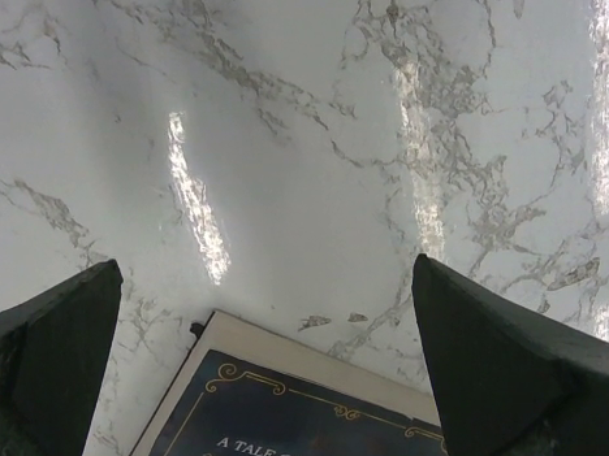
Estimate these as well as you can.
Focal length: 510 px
Question: Give the depth of the dark book relative to the camera.
[A] 5.7 inches
[B] 14.7 inches
[C] 9.1 inches
[D] 23.6 inches
Answer: C

